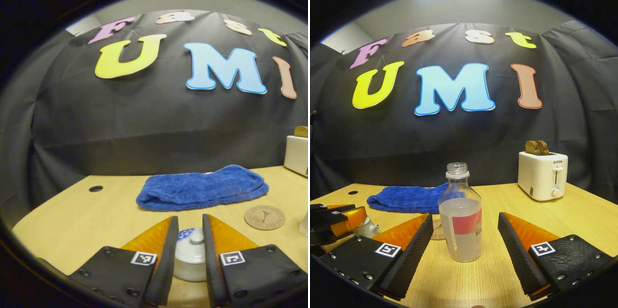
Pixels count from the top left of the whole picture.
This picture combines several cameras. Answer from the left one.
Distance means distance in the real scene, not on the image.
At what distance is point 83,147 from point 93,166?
0.11 m

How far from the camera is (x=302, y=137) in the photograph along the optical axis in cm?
27.0

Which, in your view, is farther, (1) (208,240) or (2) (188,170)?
(2) (188,170)

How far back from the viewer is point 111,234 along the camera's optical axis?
22.6 centimetres

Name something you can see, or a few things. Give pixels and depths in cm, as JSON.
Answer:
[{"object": "round coaster", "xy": [265, 217], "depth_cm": 17.8}, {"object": "wooden table", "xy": [87, 213], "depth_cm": 30.4}, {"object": "blue towel", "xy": [202, 187], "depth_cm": 33.0}]

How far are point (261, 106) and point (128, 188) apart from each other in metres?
0.67

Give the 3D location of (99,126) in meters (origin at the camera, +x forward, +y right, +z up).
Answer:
(0.553, -0.243, 0.130)

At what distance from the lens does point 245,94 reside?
0.43 m

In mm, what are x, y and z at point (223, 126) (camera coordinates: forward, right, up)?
(484, 272, 127)

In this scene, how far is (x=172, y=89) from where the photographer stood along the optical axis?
19.23 inches

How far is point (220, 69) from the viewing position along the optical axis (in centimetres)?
43.3

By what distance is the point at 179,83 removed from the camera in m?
0.48

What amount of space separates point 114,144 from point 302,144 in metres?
0.74

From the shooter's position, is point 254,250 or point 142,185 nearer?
point 254,250

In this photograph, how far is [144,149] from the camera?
1.820ft

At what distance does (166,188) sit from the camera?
35.7cm

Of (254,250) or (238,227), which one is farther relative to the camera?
(238,227)

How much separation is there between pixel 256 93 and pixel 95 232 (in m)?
0.78
